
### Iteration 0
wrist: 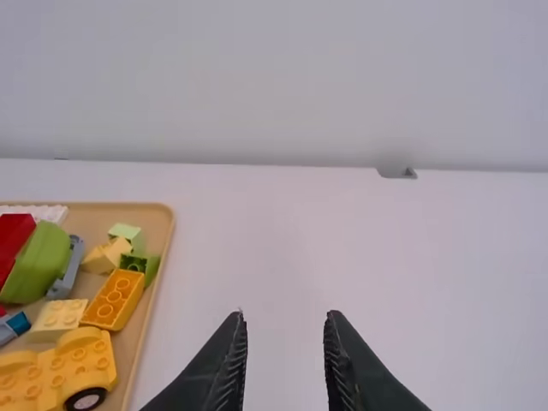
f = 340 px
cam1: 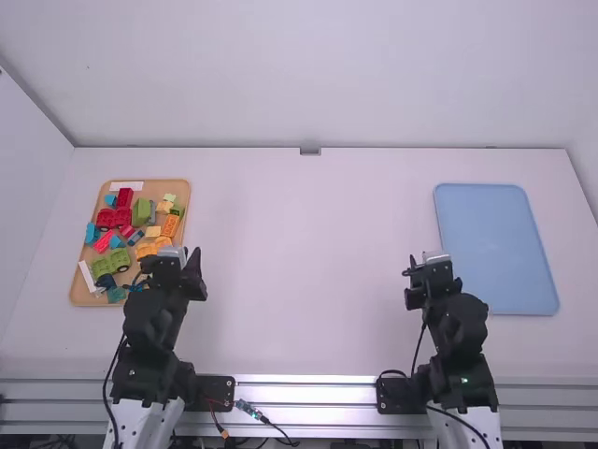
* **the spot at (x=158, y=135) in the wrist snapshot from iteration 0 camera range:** 559 millimeters

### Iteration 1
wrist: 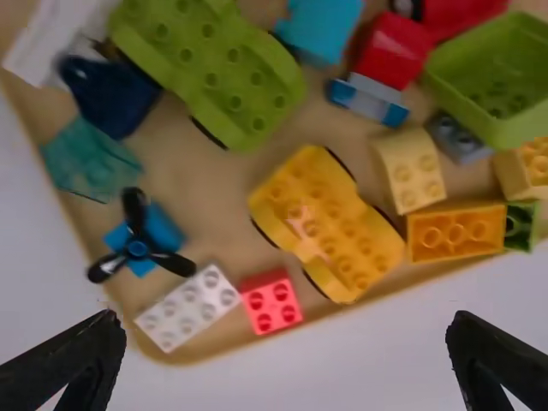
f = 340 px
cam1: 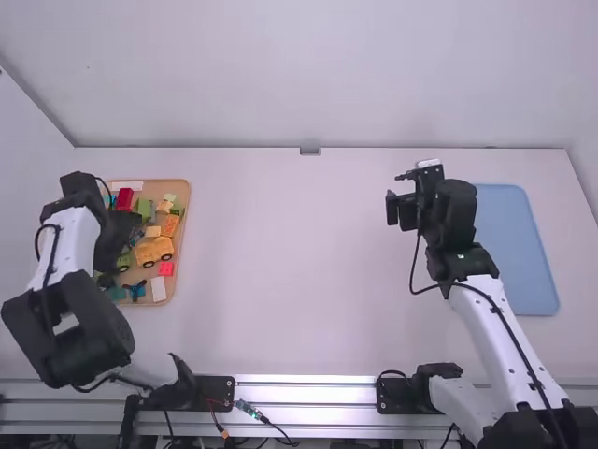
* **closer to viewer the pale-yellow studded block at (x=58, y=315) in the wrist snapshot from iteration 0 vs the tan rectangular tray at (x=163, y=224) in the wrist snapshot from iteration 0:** the pale-yellow studded block
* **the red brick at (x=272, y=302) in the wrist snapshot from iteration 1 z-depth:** 209 millimeters
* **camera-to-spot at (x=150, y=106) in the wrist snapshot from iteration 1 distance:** 171 millimeters
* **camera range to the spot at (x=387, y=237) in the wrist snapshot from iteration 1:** 196 millimeters
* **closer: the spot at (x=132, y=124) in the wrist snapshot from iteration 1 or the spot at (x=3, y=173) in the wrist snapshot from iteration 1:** the spot at (x=132, y=124) in the wrist snapshot from iteration 1
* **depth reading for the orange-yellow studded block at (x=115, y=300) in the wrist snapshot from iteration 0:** 327 millimeters
